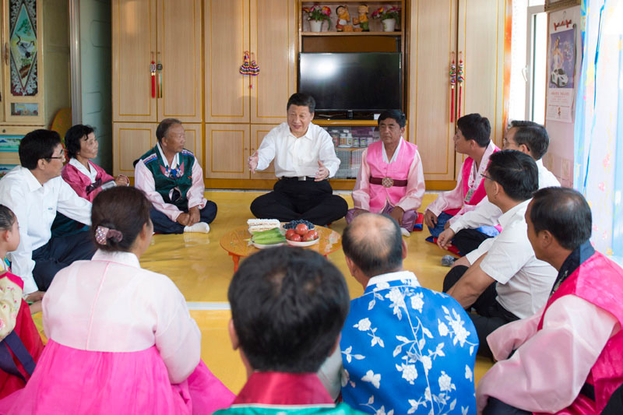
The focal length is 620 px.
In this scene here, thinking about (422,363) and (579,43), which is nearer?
(422,363)

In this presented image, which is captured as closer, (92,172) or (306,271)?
(306,271)

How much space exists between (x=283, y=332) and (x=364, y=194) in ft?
13.5

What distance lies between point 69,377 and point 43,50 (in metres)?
5.35

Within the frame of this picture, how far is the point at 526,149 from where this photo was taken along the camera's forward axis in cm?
383

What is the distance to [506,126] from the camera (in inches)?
255

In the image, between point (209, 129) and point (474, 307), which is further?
point (209, 129)

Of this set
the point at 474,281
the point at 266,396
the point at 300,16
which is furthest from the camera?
the point at 300,16

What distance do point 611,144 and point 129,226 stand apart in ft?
10.6

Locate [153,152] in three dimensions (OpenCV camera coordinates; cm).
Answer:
(-124, -44, 491)

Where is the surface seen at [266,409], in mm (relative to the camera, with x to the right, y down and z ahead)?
(-72, 327, 1007)

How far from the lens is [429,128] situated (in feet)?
21.4

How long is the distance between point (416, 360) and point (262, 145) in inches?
151

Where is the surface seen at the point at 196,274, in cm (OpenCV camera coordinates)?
(-70, 41, 379)

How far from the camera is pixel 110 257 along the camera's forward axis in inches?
69.7

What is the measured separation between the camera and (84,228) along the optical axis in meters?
4.05

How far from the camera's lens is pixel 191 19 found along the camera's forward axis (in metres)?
6.57

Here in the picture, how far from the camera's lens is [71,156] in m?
4.38

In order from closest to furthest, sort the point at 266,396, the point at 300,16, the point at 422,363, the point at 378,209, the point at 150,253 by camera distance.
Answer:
the point at 266,396 → the point at 422,363 → the point at 150,253 → the point at 378,209 → the point at 300,16

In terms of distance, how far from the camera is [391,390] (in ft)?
5.21

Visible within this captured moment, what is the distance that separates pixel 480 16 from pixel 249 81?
2477 millimetres

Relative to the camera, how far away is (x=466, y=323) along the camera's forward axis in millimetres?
1683

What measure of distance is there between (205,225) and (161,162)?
0.61 m
